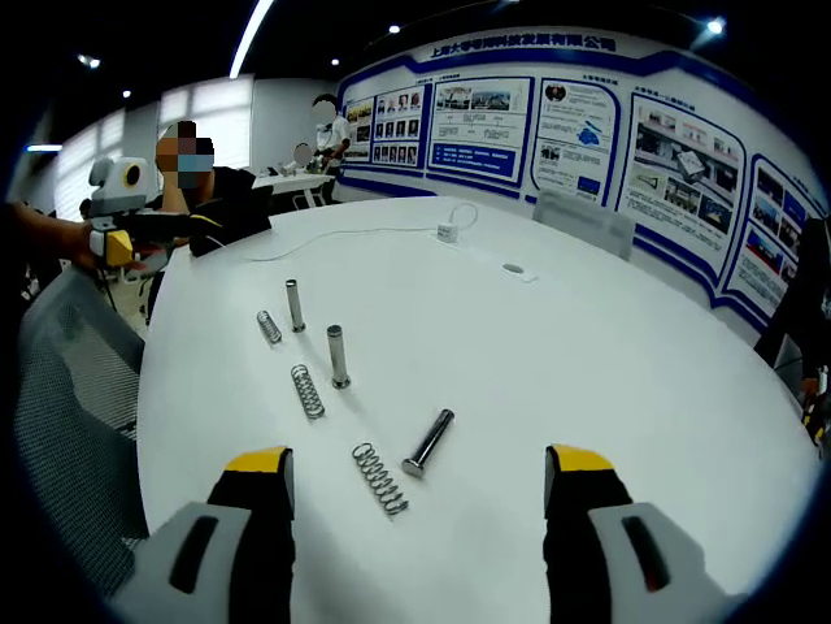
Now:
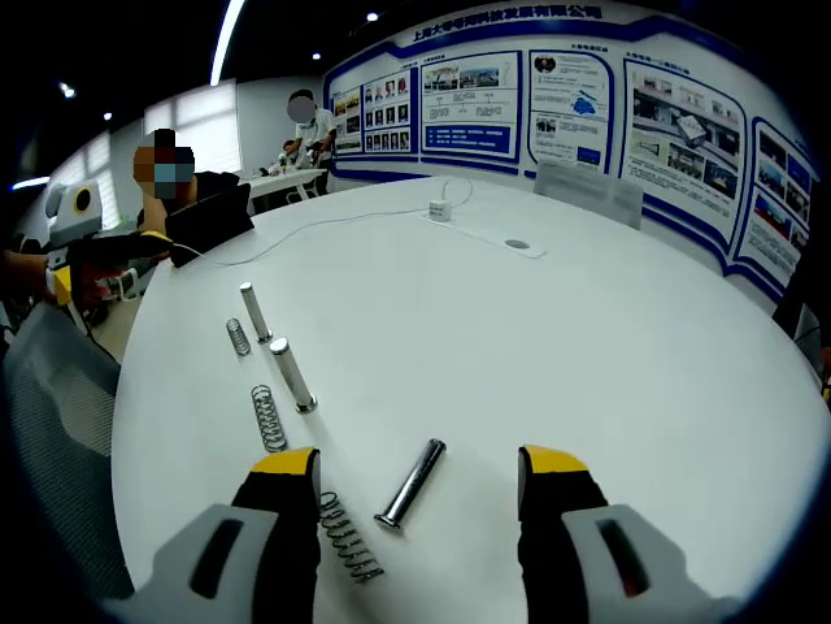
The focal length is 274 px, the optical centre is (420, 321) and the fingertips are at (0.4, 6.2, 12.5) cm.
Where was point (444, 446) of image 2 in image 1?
[453, 415]
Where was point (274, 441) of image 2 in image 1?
[313, 409]
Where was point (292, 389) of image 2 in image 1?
[335, 366]
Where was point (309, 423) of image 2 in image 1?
[344, 396]
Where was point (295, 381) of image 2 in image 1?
[338, 360]
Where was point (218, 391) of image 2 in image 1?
[248, 372]
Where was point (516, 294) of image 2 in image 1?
[511, 311]
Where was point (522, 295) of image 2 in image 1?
[517, 312]
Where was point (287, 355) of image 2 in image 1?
[339, 339]
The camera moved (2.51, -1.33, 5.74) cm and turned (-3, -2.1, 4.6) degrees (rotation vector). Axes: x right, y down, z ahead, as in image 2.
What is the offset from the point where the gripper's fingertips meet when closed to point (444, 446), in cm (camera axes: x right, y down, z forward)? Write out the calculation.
Match in image 1: (453, 415)
Lens distortion: too large to triangulate
Depth by eye: about 14.3 cm
Right of the camera: about 1.4 cm
Down from the camera: about 7.1 cm
Offset = (right, down, depth) - fingertips = (1.4, 7.1, 14.3) - (0.4, 6.2, 12.5) = (1.0, 0.9, 1.8) cm
Between the fingers? no
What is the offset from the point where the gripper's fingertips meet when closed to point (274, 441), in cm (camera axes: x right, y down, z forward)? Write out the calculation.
Match in image 1: (313, 409)
Lens distortion: too large to triangulate
Depth by eye: about 14.5 cm
Right of the camera: about -9.3 cm
Down from the camera: about 7.7 cm
Offset = (right, down, depth) - fingertips = (-9.3, 7.7, 14.5) - (0.4, 6.2, 12.5) = (-9.7, 1.5, 2.0) cm
Between the fingers? no
